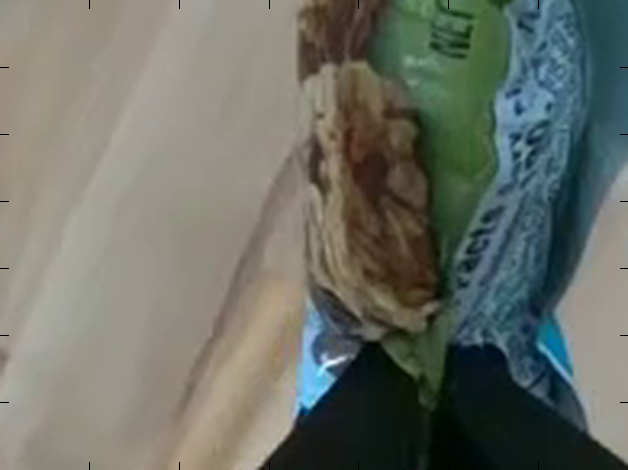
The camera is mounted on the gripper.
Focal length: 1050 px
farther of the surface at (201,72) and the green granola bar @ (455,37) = surface at (201,72)
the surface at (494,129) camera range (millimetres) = 96
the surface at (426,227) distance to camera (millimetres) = 97
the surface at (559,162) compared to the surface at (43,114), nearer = surface at (559,162)
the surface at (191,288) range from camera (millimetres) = 246
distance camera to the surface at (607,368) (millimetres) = 251
